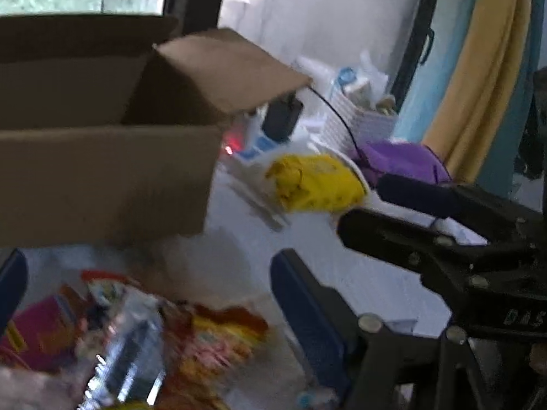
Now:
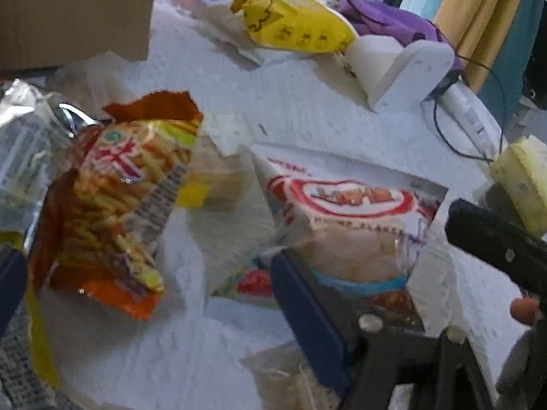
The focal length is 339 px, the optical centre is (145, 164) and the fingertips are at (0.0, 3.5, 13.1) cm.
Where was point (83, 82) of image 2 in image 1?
[161, 265]
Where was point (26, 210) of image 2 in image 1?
[150, 386]
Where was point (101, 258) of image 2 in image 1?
[196, 409]
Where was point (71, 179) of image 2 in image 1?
[177, 363]
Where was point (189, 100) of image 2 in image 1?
[261, 319]
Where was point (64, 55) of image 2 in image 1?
[138, 235]
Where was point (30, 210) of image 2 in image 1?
[152, 386]
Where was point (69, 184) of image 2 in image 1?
[176, 367]
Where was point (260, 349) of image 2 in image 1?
out of view
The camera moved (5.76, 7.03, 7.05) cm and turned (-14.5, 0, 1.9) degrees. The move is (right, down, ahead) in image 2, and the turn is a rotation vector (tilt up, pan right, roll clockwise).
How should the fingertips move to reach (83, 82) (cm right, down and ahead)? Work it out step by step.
Same point in image 1: (161, 265)
Lens distortion: too large to triangulate
Depth by eye ~ 21.3 cm
Right of the camera ~ -4.0 cm
Down from the camera ~ -5.3 cm
From the fingertips = (right, down, depth) - fingertips = (-4.0, -5.3, 21.3) - (0.0, 3.5, 13.1) = (-4.0, -8.8, 8.2) cm
Between the fingers? no
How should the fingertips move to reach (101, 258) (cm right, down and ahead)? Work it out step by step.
Same point in image 1: (196, 409)
Lens distortion: too large to triangulate
Depth by eye ~ 13.7 cm
Right of the camera ~ -1.8 cm
Down from the camera ~ 4.0 cm
From the fingertips = (right, down, depth) - fingertips = (-1.8, 4.0, 13.7) - (0.0, 3.5, 13.1) = (-1.8, 0.5, 0.6) cm
Between the fingers? maybe
